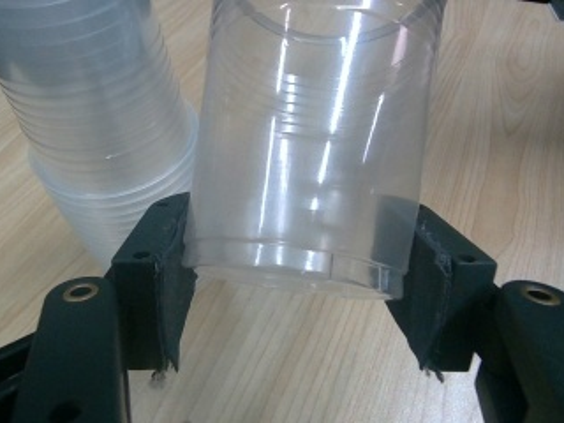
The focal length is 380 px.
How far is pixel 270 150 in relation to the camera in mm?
77

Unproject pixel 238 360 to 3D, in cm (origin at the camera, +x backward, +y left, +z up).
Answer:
(-18.5, 2.1, -7.3)

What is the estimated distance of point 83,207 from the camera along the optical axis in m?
0.14

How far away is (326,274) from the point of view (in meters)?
0.08

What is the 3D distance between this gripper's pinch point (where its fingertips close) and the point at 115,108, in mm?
68

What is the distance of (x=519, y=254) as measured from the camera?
0.23 metres

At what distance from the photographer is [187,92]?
0.33m

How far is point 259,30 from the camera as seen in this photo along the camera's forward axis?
7.5 cm

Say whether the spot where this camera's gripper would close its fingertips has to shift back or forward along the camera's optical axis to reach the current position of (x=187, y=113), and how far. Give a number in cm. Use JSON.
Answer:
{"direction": "forward", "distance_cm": 4.4}

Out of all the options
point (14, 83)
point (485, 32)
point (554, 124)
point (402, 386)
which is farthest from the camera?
point (485, 32)

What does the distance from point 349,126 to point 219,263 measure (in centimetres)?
3.8

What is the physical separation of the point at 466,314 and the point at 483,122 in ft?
0.88

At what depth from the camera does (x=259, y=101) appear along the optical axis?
3.03 inches

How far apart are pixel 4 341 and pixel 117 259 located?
6.87 inches

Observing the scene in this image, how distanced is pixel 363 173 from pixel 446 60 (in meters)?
0.34

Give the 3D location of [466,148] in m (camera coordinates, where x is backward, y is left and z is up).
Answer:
(-0.285, -0.131, 0.045)

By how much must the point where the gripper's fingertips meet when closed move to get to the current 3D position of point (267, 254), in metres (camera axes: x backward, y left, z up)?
(0.038, 0.004, -0.002)

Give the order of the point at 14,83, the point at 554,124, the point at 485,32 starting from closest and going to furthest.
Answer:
1. the point at 14,83
2. the point at 554,124
3. the point at 485,32

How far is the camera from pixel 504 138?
0.29 metres

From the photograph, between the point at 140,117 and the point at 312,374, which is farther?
the point at 312,374

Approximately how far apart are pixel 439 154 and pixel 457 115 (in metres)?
0.05

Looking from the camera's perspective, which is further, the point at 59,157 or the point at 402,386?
the point at 402,386

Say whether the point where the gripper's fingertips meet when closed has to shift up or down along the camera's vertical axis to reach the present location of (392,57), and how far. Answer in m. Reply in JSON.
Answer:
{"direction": "up", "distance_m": 0.037}

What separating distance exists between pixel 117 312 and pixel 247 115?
0.149 feet

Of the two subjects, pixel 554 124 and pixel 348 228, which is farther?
pixel 554 124

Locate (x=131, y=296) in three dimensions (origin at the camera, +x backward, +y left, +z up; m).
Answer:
(-0.071, 0.029, -0.016)

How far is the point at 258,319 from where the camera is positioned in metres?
0.20
